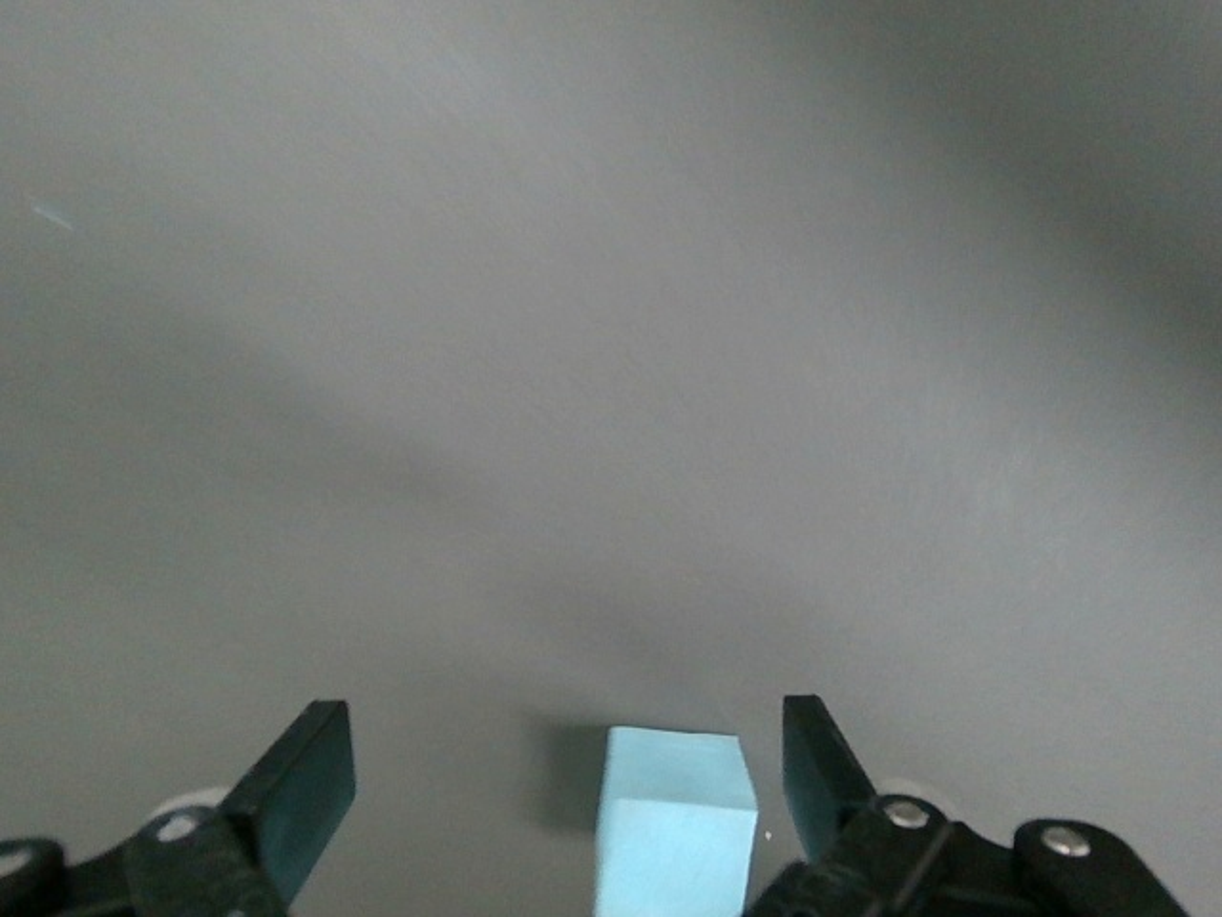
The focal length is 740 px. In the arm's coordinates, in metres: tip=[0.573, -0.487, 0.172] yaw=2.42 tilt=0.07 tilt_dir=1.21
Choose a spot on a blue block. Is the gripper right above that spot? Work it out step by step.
Blue block: at (667, 826)
Going straight down, the gripper lands at: (585, 547)
Error right in the image ≈ 0.031 m
Error up in the image ≈ -0.097 m
Image right, in the arm's axes = (cos(yaw), sin(yaw)) = (cos(2.42), sin(2.42)) = (-0.751, 0.661)
Image up, in the arm's axes = (-sin(yaw), cos(yaw)) = (-0.661, -0.751)
Move = error right · image right + error up · image up = 0.031 · (-0.751, 0.661) + (-0.097) · (-0.661, -0.751) = (0.041, 0.093) m
Target = tip + move = (0.573, -0.487) + (0.041, 0.093) = (0.614, -0.394) m
Distance to move = √(0.041² + 0.093²) = 0.102 m
Lined up (within 0.02 m)? 0.102 ≥ 0.02, so no
